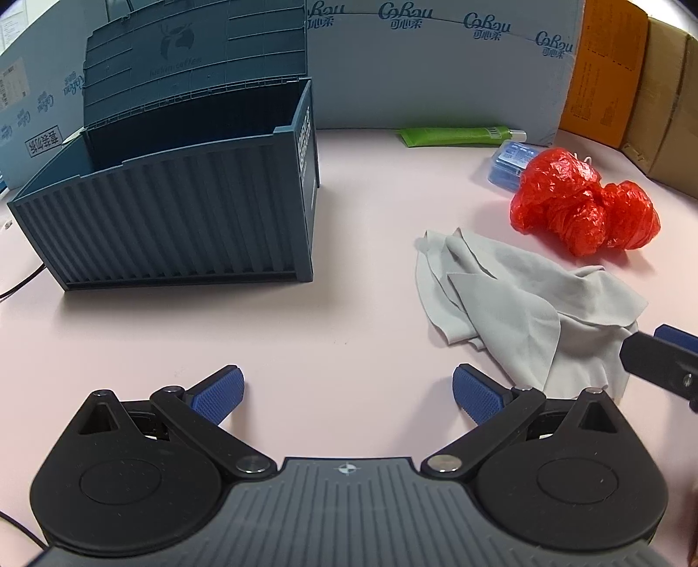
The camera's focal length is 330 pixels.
Camera distance of the small blue packet? In cm, please. Number only.
Answer:
25.3
So how far away from us is the spot at pixel (x=135, y=304) in this picture? In cm, please. Number only.
Answer:
18.6
Where in the image do you see a scrunched red plastic bag, and how far from the camera (in cm)?
Answer:
(x=580, y=210), 18.7 cm
crumpled grey cloth visible? Yes or no?
Answer:
yes
